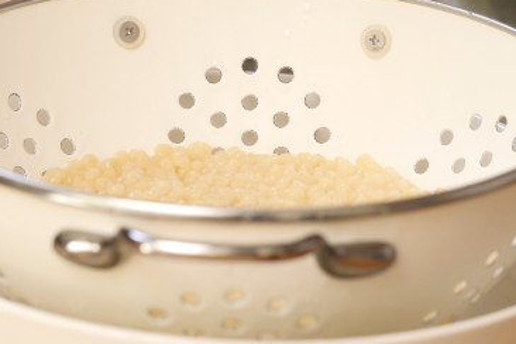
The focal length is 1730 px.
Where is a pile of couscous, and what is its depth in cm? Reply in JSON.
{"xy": [233, 179], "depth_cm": 67.7}
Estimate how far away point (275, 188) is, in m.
0.664
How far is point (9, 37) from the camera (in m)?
0.681
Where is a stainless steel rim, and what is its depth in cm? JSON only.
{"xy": [231, 215], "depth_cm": 50.6}
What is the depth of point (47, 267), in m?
0.545
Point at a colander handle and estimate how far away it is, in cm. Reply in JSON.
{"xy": [176, 248], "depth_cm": 51.3}
